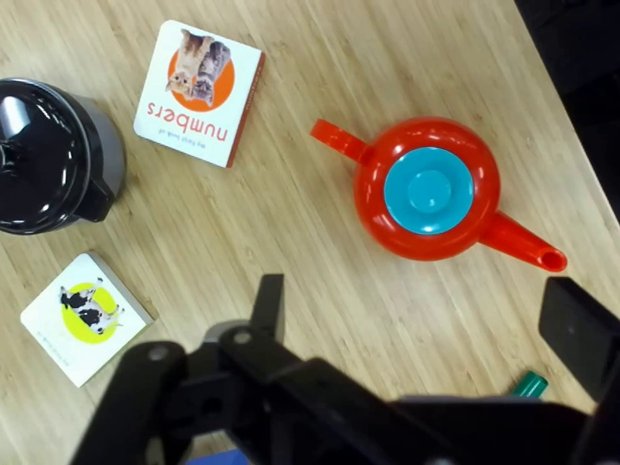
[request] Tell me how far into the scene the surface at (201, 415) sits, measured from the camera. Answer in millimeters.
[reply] 114 millimetres.
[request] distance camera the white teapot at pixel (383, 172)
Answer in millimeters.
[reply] White teapot not visible.
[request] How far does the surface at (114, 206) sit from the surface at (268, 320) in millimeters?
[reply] 369 millimetres.
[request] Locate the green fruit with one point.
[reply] No green fruit visible.
